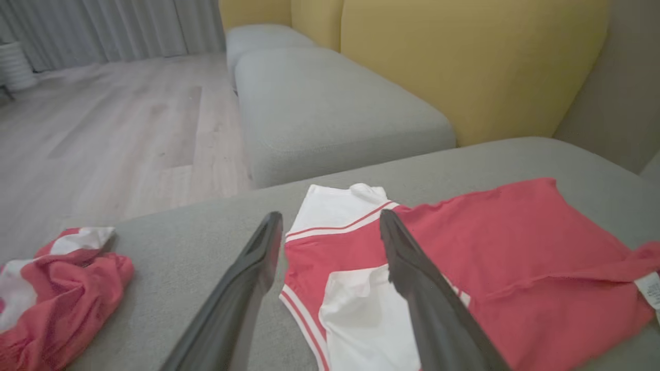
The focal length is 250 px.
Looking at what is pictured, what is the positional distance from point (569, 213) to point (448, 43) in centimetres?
61.8

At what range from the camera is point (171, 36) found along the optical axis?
2822mm

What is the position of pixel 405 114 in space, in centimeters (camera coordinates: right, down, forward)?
(20.8, -22.8, 69.7)

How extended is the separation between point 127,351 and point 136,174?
1.11m

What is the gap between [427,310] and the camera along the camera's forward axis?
6.4cm

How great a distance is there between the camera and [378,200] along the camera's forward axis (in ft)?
1.15

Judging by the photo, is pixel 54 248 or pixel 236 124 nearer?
pixel 54 248

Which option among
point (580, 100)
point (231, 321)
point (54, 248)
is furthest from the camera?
point (580, 100)

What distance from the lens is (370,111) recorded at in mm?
696

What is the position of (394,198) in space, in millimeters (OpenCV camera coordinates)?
(97, 2, 378)

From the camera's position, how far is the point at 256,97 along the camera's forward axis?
2.671 ft

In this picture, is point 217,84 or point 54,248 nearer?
point 54,248

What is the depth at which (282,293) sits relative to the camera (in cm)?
25.8

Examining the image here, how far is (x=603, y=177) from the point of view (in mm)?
437

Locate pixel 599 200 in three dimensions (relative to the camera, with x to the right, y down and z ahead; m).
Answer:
(0.428, 0.007, 0.379)

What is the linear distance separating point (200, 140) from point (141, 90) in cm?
119.7

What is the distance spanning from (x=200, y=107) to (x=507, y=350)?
1899 mm

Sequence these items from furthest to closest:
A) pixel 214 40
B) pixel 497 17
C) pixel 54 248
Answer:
pixel 214 40 > pixel 497 17 > pixel 54 248

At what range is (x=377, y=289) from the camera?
25.0 cm

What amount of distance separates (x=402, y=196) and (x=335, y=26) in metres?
1.46

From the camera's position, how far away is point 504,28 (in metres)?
0.58

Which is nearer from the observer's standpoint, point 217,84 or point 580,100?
point 580,100

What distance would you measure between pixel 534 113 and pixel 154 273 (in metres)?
0.90
